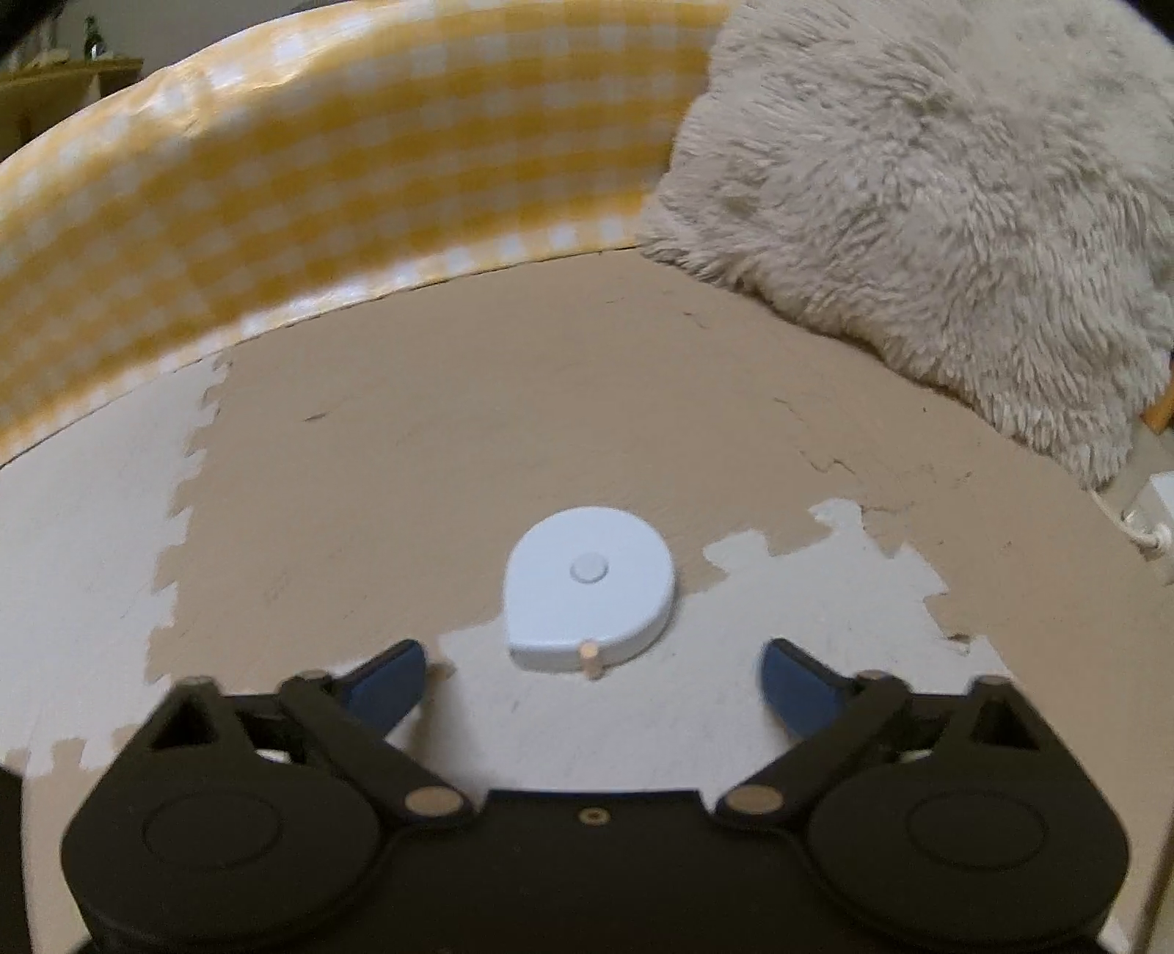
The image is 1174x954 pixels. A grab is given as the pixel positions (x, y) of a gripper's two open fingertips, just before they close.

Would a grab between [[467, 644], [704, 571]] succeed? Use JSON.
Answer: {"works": true}

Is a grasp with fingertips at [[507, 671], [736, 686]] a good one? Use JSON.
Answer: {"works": false, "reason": "slips"}

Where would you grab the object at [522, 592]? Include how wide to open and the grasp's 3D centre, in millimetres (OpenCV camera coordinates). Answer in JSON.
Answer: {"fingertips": [[476, 605], [705, 590]], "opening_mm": 74, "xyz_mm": [-3, 29, 172]}

